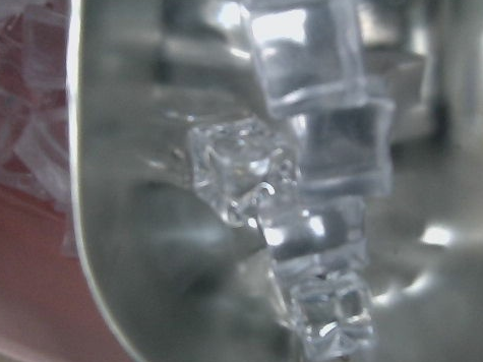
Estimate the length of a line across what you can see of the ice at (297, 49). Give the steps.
Actual size ~ 2.1 cm
Edge pixels: (252, 54), (360, 43)
Size in the image = sqrt((360 - 252)**2 + (54 - 43)**2) = 109 px
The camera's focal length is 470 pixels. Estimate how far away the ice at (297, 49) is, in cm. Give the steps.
Distance = focal length * actual size / size in the image = 470 * 2.1 / 109 = 9.1 cm
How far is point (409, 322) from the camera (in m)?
0.100
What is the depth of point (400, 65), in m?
0.100
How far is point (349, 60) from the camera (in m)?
0.092
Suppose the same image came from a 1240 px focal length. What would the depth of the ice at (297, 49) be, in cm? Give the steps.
Distance = focal length * actual size / size in the image = 1240 * 2.1 / 109 = 23.9 cm
